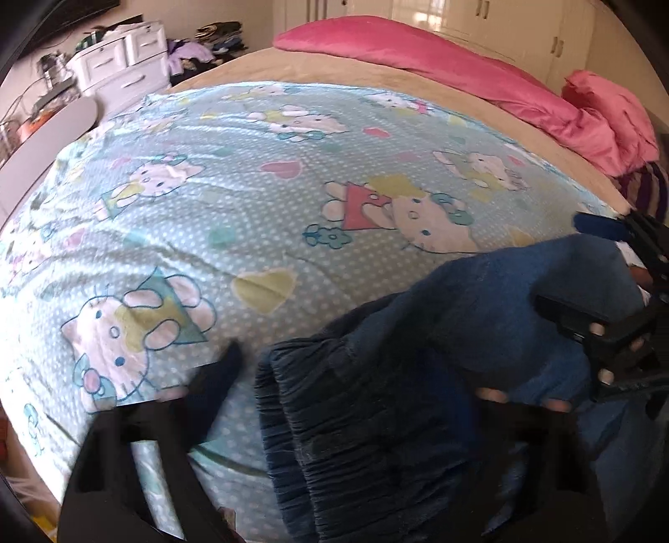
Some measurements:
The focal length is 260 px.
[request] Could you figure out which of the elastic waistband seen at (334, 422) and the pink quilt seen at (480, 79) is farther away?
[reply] The pink quilt.
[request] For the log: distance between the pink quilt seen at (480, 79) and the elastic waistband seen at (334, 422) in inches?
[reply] 33.6 in.
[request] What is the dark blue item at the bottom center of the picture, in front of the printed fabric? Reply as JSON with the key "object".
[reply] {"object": "denim garment with a gathered waistband"}
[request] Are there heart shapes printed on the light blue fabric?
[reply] Yes, the fabric has hearts printed on it.
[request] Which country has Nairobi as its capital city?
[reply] Kenya
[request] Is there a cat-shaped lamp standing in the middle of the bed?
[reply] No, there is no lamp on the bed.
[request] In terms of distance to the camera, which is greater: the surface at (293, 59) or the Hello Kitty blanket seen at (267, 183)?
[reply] The surface at (293, 59).
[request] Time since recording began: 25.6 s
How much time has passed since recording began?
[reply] 25.6 s
